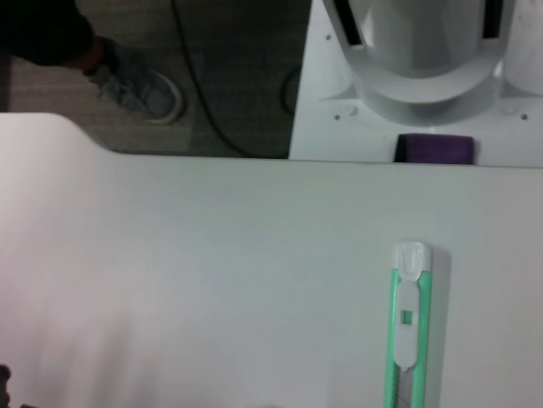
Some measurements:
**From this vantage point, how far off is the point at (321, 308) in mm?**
242

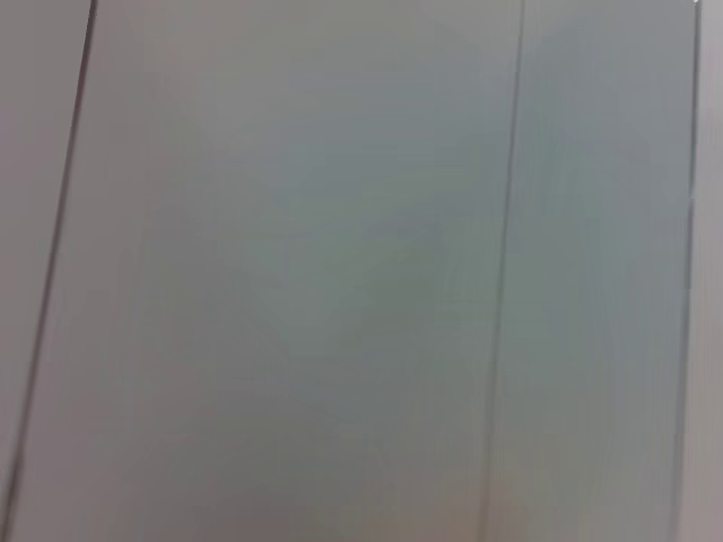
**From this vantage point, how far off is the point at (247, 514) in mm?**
466

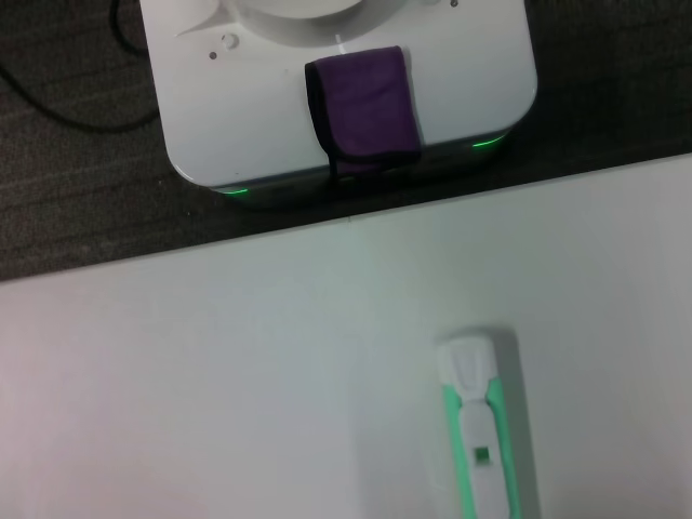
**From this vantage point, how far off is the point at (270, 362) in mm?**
200

